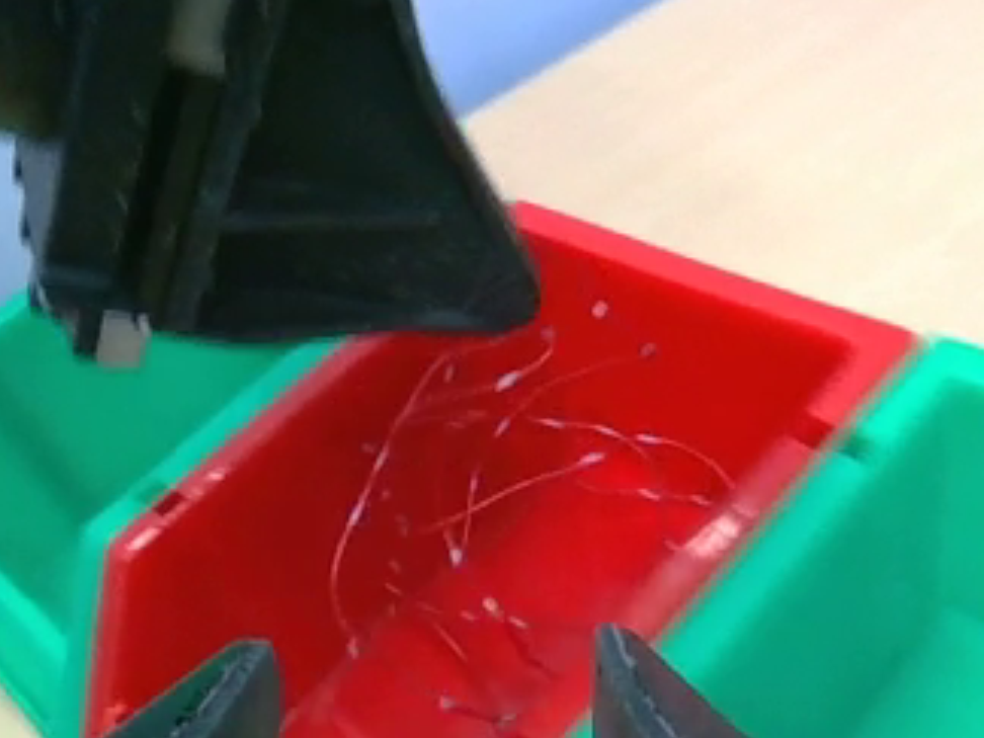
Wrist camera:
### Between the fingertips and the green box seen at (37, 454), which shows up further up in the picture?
the green box seen at (37, 454)

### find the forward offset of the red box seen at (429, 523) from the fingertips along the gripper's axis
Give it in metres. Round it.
0.13 m

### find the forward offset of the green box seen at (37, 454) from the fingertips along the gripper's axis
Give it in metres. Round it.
0.17 m

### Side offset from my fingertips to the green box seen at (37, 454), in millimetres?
130 mm to the left

